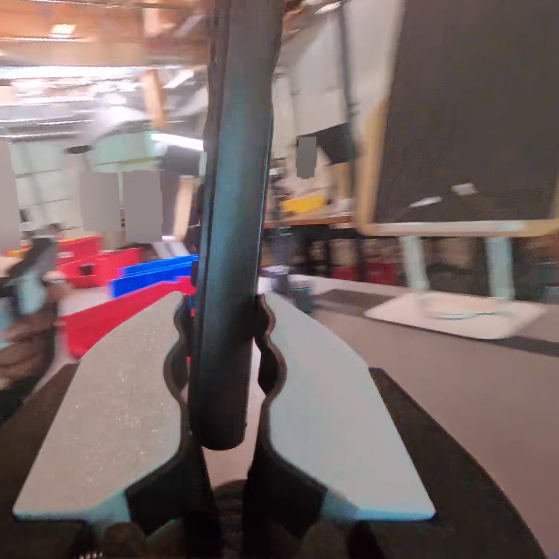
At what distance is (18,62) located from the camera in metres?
4.071

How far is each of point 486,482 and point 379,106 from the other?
0.790 m

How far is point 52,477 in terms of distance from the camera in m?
0.059

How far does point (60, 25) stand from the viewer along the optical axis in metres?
4.509

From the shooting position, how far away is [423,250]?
11.477ft

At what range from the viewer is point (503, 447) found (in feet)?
1.289

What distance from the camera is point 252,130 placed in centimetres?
12.0

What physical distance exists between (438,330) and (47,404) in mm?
660

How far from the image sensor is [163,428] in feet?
0.235

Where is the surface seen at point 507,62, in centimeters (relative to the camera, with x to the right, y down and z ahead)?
(29.5, -28.4, 62.2)

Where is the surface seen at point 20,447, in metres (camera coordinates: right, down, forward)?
(-0.049, 0.032, 0.063)

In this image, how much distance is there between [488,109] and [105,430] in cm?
70.0

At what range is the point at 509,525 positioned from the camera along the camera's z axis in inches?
2.51

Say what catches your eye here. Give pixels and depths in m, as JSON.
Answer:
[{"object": "white tray", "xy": [455, 313], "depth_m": 0.708}, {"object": "black remote control", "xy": [238, 109], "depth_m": 0.119}]

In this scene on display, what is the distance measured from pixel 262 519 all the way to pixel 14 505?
0.275 metres
